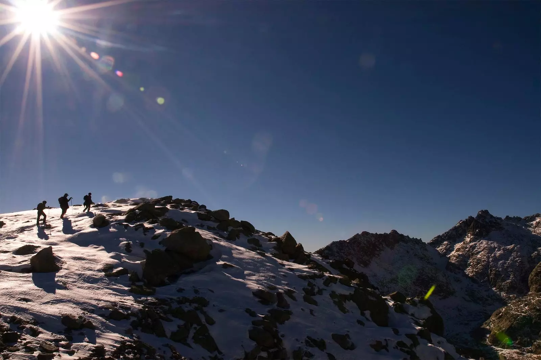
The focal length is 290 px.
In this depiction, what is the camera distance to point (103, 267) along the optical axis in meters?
15.7

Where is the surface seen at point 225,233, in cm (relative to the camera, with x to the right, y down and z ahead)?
(-387, 455, 2505)

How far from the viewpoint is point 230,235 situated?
79.9 ft

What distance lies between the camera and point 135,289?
14.1 metres

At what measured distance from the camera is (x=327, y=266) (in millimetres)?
27297

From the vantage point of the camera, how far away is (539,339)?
35.8m

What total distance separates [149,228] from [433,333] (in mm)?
21028

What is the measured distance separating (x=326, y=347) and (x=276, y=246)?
37.4ft

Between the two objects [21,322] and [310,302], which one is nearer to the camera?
[21,322]

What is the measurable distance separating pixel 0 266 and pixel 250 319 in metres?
12.4

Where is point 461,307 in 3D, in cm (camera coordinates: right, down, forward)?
(4663, 3109, 7175)

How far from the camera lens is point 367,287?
961 inches

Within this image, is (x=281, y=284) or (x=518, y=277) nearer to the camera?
(x=281, y=284)

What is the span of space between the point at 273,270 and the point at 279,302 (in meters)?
3.74

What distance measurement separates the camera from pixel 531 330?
38219 mm

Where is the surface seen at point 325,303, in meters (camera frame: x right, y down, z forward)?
(3.42, 7.71, 18.42)

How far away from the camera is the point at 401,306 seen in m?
21.2

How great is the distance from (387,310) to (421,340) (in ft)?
9.55

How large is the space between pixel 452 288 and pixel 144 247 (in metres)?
85.2

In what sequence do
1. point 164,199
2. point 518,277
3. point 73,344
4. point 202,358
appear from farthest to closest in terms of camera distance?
1. point 518,277
2. point 164,199
3. point 202,358
4. point 73,344

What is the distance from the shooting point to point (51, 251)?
14.6 metres

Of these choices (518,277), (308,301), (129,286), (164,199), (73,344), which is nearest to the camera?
(73,344)

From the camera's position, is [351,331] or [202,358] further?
[351,331]
